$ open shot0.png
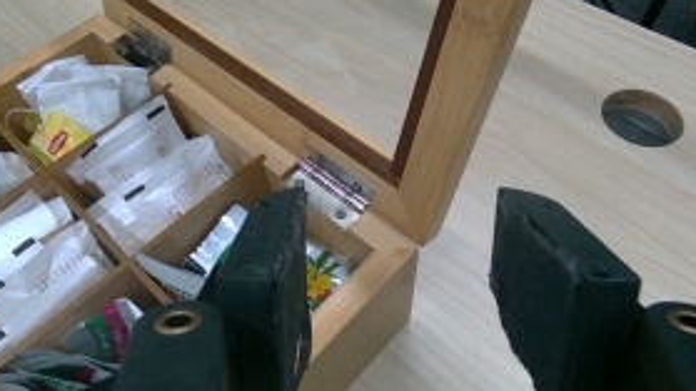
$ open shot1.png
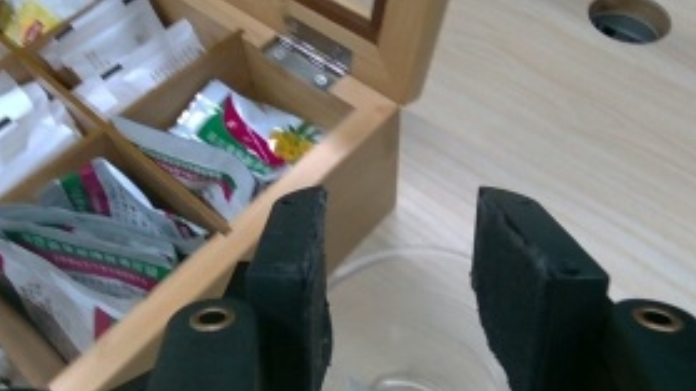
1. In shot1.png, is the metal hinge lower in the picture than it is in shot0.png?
No
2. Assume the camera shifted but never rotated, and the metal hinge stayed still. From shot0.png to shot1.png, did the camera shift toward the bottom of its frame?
Yes
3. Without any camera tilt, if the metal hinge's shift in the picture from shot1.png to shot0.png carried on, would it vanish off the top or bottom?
Bottom
